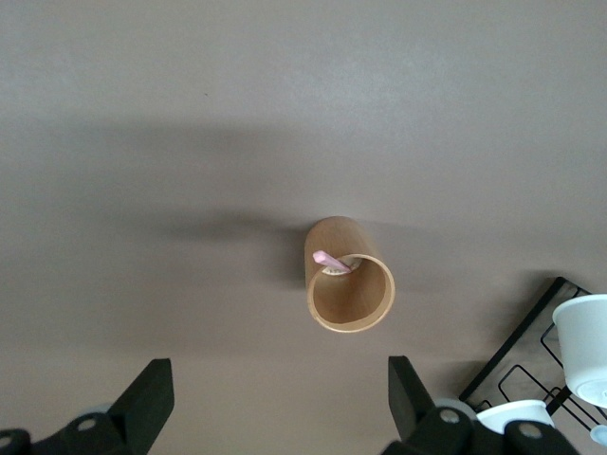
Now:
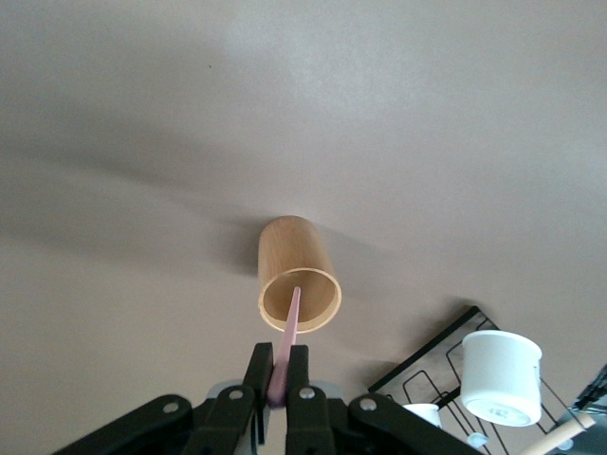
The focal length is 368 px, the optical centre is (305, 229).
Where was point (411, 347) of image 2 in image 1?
[495, 339]
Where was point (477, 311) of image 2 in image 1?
[563, 282]
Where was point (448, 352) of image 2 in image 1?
[542, 338]
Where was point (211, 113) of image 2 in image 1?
[230, 135]
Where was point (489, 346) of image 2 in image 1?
[585, 315]
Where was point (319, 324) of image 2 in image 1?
[377, 318]
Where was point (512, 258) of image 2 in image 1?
[590, 214]
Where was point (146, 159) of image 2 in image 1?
[183, 192]
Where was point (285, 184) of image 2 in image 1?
[315, 187]
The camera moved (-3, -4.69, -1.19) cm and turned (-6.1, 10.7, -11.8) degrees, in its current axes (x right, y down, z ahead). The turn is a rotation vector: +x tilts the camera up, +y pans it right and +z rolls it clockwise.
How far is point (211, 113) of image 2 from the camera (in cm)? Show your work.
Match in image 1: (230, 135)
Lens distortion: small
With the camera's turn undone = (230, 135) rotated by (6.1, -10.7, 11.8) degrees = (178, 63)
Parallax in y = 63 − 113 = -50 px
Pixels from centre = 63 − 229 = -166 px
Depth = (focal length × move down − pixels from centre × move ahead) / parallax = (368 × (-4.69) − (-166) × (-1.19)) / (-50) = (-1725.92 − 197.54) / (-50) = -1923.46 / (-50) = 38.5 cm
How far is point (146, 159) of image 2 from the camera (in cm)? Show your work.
Match in image 1: (183, 192)
Lens distortion: small
With the camera's turn undone = (183, 192) rotated by (6.1, -10.7, 11.8) degrees = (113, 113)
Parallax in y = 113 − 159 = -46 px
Pixels from centre = 113 − 229 = -116 px
Depth = (focal length × move down − pixels from centre × move ahead) / parallax = (368 × (-4.69) − (-116) × (-1.19)) / (-46) = (-1725.92 − 138.04) / (-46) = -1863.96 / (-46) = 40.5 cm
